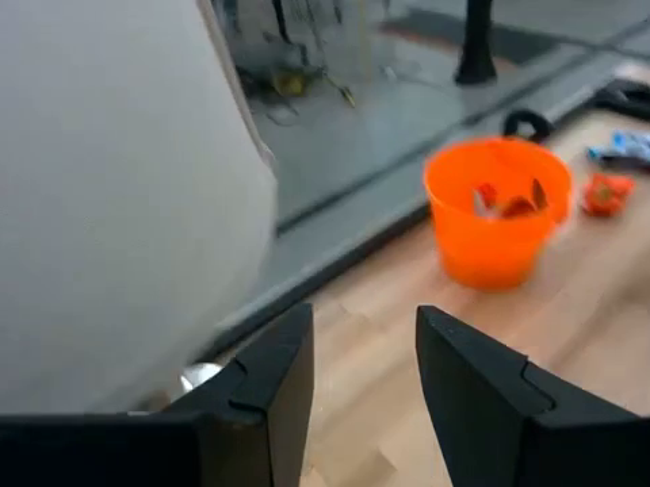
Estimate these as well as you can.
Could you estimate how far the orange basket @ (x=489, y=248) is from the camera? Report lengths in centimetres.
43.8 cm
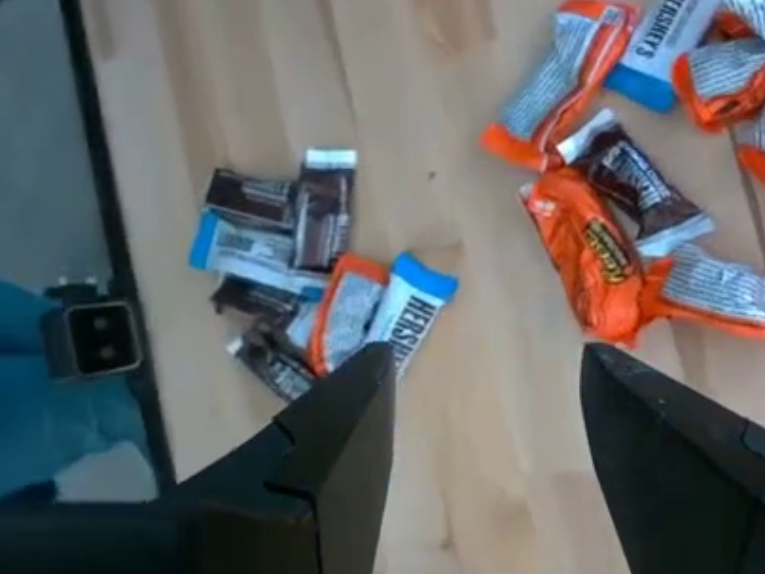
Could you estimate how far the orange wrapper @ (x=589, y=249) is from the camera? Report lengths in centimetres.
27.2 cm
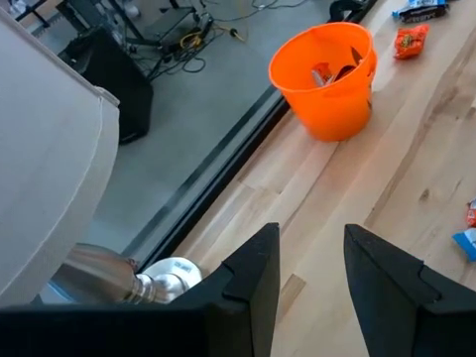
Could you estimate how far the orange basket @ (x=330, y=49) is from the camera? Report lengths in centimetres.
49.4 cm
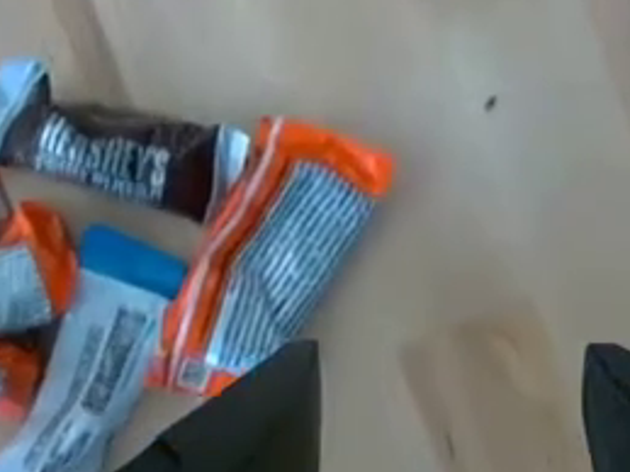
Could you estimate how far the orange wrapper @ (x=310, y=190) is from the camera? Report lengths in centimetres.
21.1 cm
